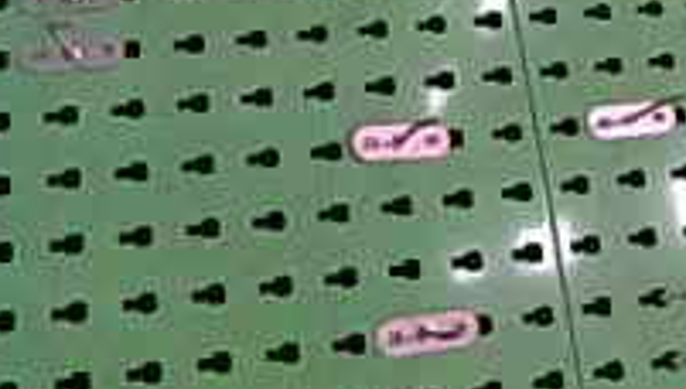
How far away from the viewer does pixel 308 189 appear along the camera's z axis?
22.61 inches

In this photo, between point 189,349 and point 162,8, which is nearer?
point 189,349

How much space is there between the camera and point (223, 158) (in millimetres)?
573

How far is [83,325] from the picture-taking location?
548 mm

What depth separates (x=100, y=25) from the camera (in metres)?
0.585

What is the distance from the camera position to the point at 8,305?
546mm

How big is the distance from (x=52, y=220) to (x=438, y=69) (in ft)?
1.033

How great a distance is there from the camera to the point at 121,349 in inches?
21.56

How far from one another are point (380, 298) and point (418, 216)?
2.73 inches

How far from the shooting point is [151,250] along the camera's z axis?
22.00 inches

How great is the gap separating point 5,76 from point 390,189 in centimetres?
30.5

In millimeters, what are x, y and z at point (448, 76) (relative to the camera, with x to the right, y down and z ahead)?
(91, -101, 622)

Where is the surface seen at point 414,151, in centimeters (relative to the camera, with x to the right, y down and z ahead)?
(5.8, -3.5, 58.4)

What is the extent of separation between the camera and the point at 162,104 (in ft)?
1.893

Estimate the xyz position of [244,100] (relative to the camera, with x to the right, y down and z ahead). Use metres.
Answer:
(-0.077, -0.075, 0.588)

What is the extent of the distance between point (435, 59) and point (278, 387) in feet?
0.928

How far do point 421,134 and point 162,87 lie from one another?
0.675 ft

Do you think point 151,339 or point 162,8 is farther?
point 162,8

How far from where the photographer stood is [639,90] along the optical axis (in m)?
0.608

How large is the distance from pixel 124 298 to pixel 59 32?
21.2cm
